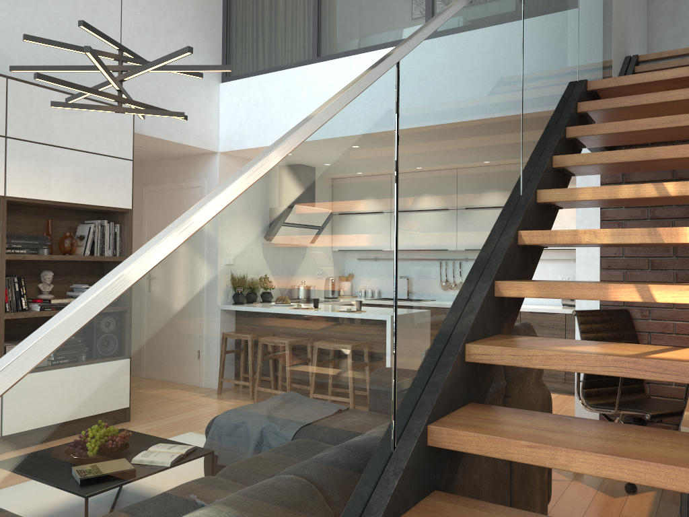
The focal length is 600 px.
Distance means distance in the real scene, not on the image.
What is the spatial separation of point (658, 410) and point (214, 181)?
4.44 m

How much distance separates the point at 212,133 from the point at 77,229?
185 cm

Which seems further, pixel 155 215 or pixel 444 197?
pixel 155 215

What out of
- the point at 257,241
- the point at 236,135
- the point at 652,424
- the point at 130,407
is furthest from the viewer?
the point at 236,135

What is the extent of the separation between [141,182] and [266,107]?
189 cm

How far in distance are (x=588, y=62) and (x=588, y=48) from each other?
82mm

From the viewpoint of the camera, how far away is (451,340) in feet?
5.57

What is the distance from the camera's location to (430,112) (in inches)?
62.6

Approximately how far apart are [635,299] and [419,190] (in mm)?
710

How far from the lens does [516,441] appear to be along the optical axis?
1.36m

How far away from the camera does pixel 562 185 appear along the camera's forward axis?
106 inches

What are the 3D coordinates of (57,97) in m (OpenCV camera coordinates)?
(-2.03, -1.14, 4.22)

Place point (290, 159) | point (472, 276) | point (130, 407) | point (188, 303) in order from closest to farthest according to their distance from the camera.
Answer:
point (130, 407) < point (188, 303) < point (290, 159) < point (472, 276)

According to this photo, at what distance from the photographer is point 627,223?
4029mm

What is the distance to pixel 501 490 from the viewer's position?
7.71ft

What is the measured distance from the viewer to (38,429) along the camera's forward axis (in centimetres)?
68

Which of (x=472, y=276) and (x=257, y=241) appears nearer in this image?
(x=257, y=241)

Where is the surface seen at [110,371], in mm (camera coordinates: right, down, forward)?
(-299, 144, 761)

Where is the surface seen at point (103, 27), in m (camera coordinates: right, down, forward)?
(-1.99, -1.91, 4.93)

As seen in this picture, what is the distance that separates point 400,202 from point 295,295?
0.47 meters

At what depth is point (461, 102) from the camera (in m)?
1.78

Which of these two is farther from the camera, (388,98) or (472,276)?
(472,276)

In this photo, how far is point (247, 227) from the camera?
3.22ft
